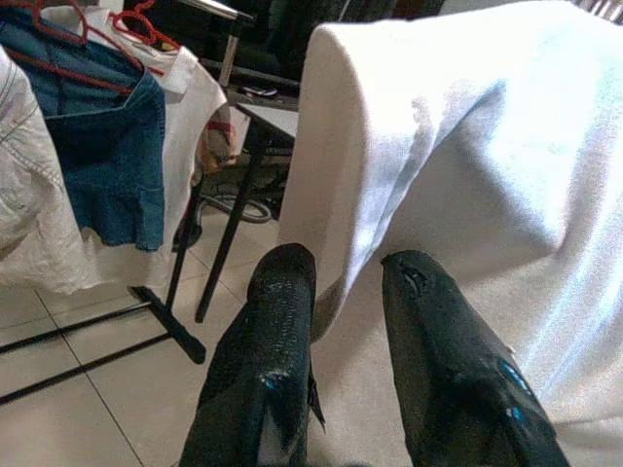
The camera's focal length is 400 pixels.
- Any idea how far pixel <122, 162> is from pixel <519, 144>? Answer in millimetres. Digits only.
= 750
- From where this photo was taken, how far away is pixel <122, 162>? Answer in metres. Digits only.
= 0.719
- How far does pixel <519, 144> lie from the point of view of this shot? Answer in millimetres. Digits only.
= 97
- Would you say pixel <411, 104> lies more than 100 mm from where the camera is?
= No
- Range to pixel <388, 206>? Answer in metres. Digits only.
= 0.078
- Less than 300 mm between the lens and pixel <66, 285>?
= No
